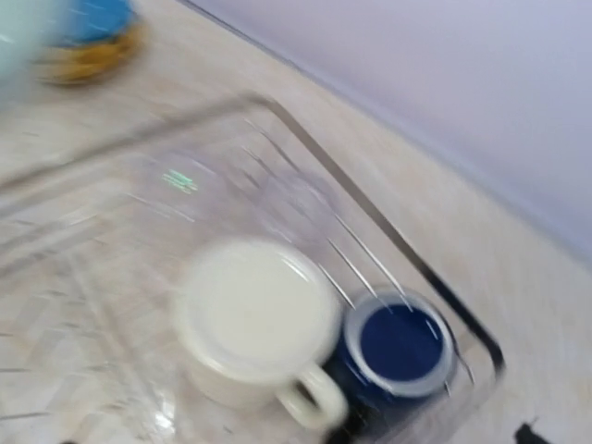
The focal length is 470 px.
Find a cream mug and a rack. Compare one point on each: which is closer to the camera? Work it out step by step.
Cream mug: pixel (257, 314), depth ≈ 28.0 cm
Rack: pixel (91, 351), depth ≈ 35.3 cm
Compare the depths: 28.0 < 35.3
Closer: cream mug
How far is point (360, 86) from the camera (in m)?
0.62
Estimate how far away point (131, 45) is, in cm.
54.9
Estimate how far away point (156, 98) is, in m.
0.54
